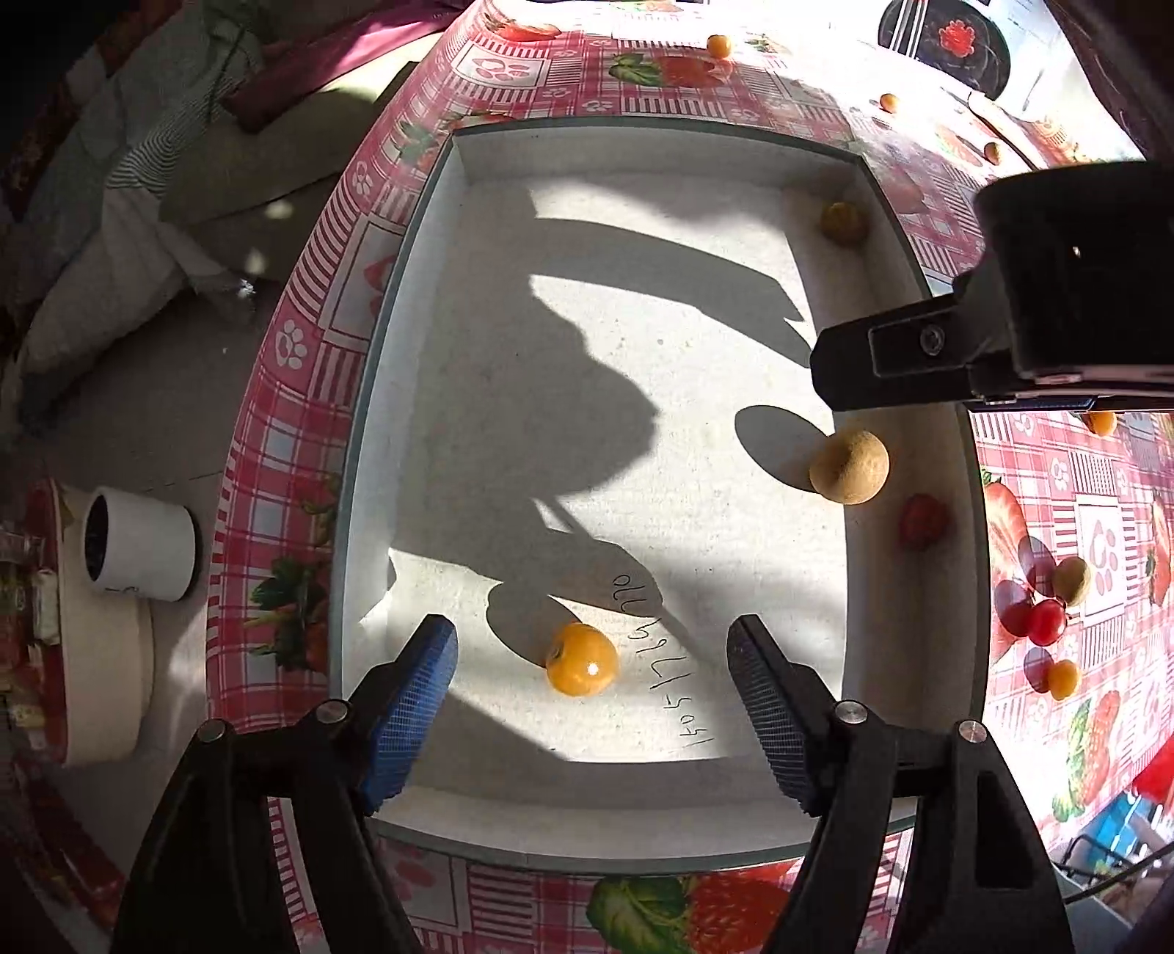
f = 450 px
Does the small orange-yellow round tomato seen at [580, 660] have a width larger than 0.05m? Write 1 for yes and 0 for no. 0
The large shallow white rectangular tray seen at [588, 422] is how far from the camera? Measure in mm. Roughly 160mm.
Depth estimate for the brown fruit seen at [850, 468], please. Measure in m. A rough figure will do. Roughly 0.13m.
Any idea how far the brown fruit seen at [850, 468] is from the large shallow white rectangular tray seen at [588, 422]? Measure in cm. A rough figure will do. Roughly 9cm.
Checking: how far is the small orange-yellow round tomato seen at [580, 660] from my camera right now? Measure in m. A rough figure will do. Roughly 0.12m.
